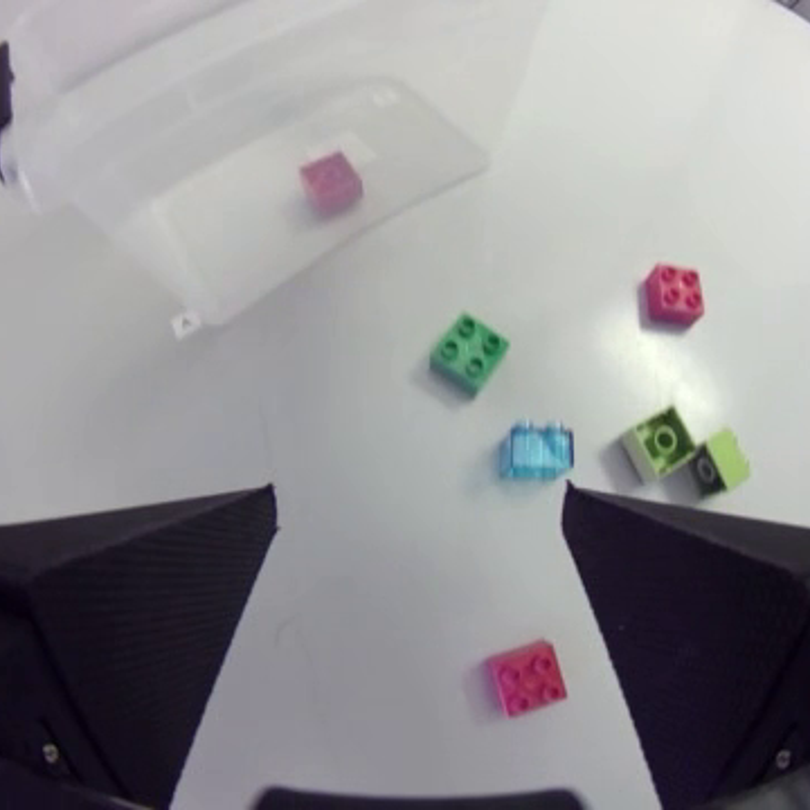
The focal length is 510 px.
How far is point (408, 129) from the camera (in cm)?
24.8
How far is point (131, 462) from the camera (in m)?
0.27
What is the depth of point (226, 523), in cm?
8.2
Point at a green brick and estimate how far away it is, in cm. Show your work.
Position in the image: (473, 349)
Edges: (448, 380), (488, 326)
Size in pixels = √((488 - 448)² + (380 - 326)²) = 67 px
True size ≈ 3.7 cm
Depth = focal length × true size / size in pixels = 510 × 3.7 / 67 = 28.2 cm
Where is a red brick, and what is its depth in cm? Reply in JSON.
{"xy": [523, 673], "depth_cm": 20.8}
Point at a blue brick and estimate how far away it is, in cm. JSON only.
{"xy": [538, 451], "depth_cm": 23.9}
